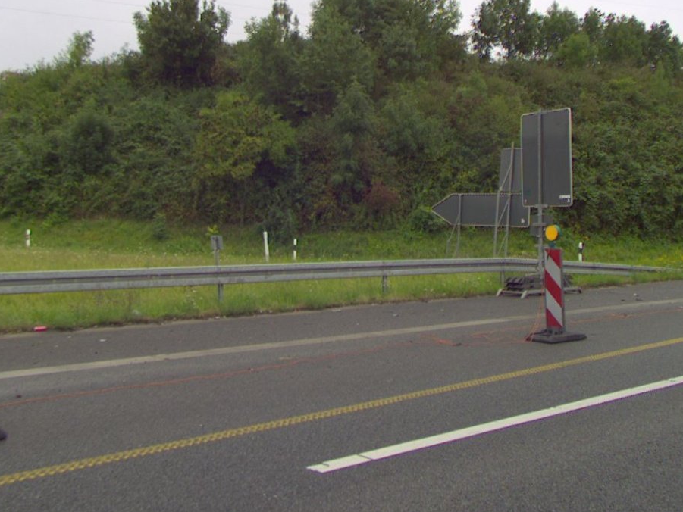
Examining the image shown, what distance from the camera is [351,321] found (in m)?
11.4

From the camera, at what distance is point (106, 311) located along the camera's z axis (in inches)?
432

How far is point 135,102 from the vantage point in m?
43.1

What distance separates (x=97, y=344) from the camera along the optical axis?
8.83 metres

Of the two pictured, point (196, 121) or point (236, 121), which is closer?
point (236, 121)

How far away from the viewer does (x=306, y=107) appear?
43864 mm

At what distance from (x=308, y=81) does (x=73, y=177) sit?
13230 millimetres

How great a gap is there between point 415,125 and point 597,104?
10.8 m

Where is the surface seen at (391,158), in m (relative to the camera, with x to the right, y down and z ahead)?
(2.36, -4.53, 36.49)

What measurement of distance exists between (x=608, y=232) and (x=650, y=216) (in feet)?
9.17

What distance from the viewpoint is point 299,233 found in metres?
35.4

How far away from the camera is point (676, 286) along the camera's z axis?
61.3ft

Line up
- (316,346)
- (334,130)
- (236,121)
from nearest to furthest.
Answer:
(316,346) < (236,121) < (334,130)

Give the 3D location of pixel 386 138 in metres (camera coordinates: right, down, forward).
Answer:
(2.28, -5.93, 39.44)

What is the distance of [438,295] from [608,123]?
3285 centimetres

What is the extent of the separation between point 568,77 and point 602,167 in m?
10.7

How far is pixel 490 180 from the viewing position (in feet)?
120

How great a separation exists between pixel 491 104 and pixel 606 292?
22365mm

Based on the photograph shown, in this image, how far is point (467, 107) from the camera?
38.1 meters

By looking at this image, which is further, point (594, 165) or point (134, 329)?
point (594, 165)

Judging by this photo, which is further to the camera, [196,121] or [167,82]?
[167,82]

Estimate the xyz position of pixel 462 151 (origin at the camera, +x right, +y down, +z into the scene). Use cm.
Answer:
(591, -499, 3786)

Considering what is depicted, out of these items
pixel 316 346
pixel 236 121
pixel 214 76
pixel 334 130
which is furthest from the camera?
pixel 214 76
